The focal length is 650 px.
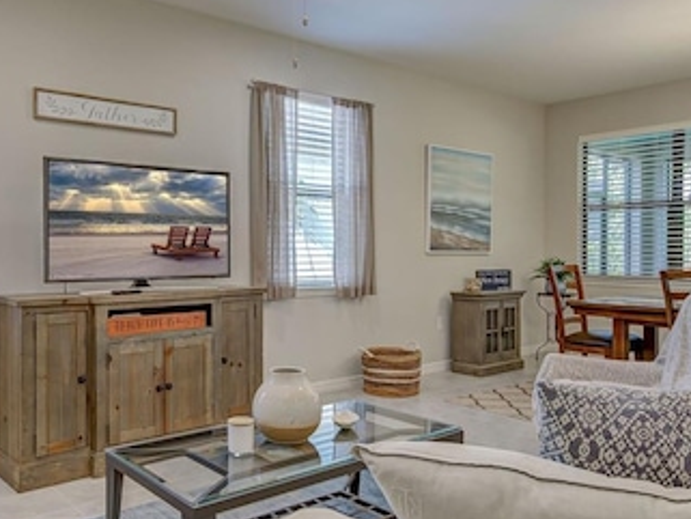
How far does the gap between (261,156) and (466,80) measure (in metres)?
2.53

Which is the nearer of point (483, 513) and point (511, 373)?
point (483, 513)

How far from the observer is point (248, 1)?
13.6 feet

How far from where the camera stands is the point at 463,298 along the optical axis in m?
6.02

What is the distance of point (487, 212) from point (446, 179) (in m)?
0.69

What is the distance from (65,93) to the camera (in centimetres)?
367

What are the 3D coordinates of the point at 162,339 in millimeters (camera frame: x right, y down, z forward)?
(-989, 432, 3403)

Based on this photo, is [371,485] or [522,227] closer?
[371,485]

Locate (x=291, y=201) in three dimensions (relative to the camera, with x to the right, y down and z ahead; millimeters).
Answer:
(-406, -408, 4770)

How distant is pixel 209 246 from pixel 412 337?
2.35 meters

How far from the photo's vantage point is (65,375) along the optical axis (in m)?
3.06

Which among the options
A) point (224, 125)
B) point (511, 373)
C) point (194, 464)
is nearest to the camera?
point (194, 464)

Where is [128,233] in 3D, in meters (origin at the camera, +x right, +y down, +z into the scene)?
(-1.27, -0.14, 3.70)

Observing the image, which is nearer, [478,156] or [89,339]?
[89,339]

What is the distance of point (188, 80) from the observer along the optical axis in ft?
14.0

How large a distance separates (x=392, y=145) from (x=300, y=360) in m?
2.01

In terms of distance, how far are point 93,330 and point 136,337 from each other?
0.77 feet

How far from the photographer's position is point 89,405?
314cm

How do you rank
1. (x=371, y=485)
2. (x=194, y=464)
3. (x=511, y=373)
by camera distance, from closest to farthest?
(x=194, y=464)
(x=371, y=485)
(x=511, y=373)

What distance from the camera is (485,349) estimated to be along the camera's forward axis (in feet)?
19.6

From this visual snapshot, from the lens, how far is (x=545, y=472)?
0.85m

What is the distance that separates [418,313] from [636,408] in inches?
193

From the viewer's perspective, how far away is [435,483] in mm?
892
